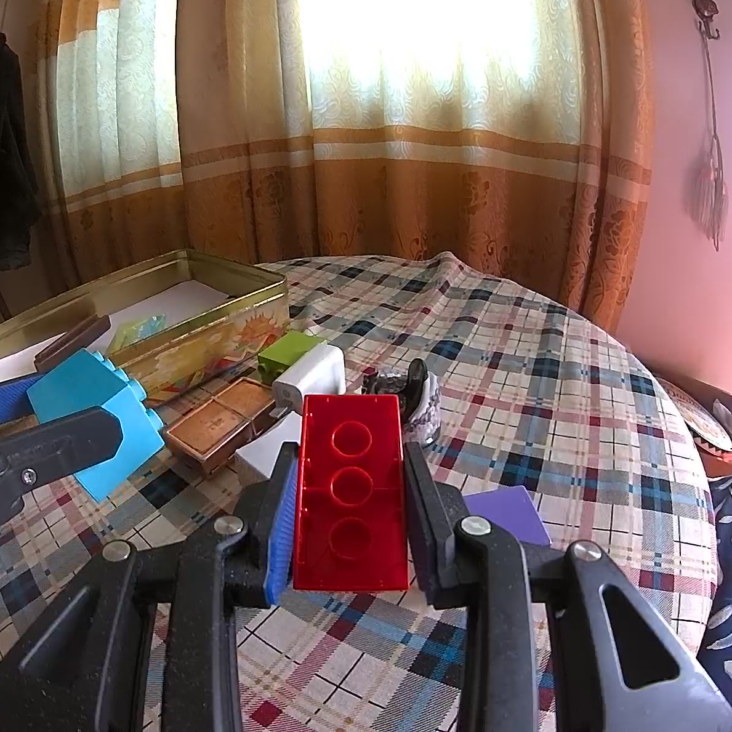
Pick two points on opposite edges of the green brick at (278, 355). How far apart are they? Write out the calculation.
Actual span ≈ 4.3 cm
Opposite edges: (258, 372), (306, 334)
Apparent span = √((306 - 258)² + (372 - 334)²) = 61 px
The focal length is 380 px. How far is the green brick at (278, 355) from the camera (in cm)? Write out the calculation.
Distance = focal length × actual span / apparent span = 380 × 4.3 / 61 = 26.8 cm
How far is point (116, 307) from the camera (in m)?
0.368
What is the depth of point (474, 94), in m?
0.499
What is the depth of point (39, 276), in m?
1.292
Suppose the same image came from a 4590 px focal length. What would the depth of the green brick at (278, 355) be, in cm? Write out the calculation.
Distance = focal length × actual span / apparent span = 4590 × 4.3 / 61 = 323.6 cm
